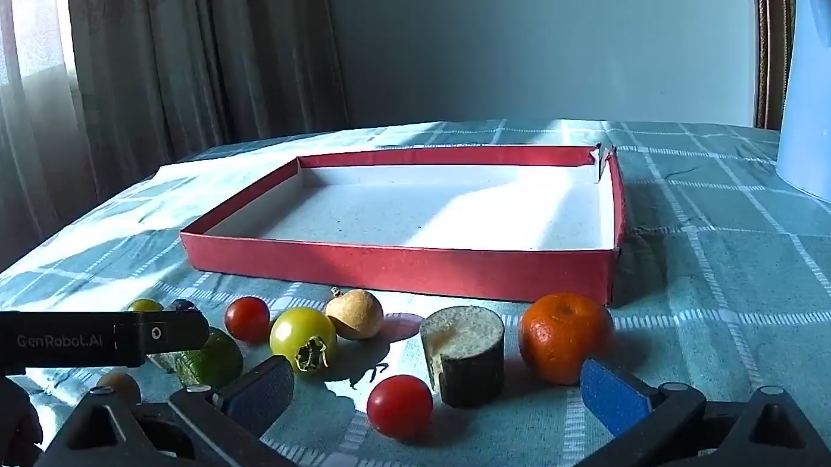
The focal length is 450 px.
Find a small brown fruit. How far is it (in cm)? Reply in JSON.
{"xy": [355, 312], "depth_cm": 22.2}
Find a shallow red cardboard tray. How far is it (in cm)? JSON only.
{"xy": [418, 220], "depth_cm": 35.7}
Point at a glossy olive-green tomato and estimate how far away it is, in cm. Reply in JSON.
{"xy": [302, 333], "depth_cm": 20.2}
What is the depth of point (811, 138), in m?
0.324
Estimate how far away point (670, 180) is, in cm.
38.3
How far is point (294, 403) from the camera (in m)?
0.197
